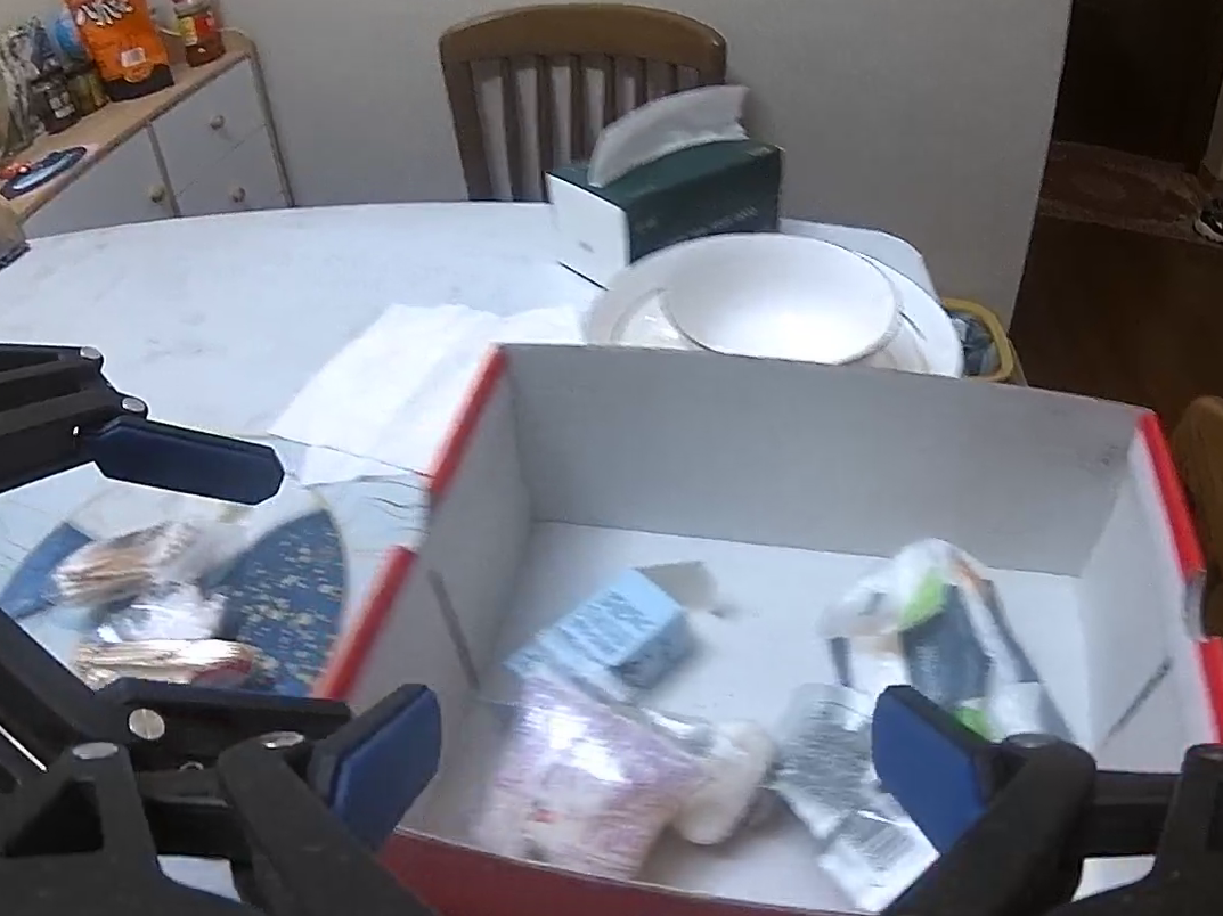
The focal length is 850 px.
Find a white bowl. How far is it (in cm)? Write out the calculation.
Position in the image: (764, 295)
Edges: (667, 285), (898, 308)
Size in the image = √((898 − 667)² + (308 − 285)²) = 232 px
Real size ≈ 11.4 cm
Depth = focal length × real size / size in the image = 850 × 11.4 / 232 = 41.8 cm
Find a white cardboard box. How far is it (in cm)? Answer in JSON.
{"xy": [586, 465], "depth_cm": 38.5}
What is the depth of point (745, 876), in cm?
29.0
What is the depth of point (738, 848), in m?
0.299
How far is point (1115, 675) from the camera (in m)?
0.308
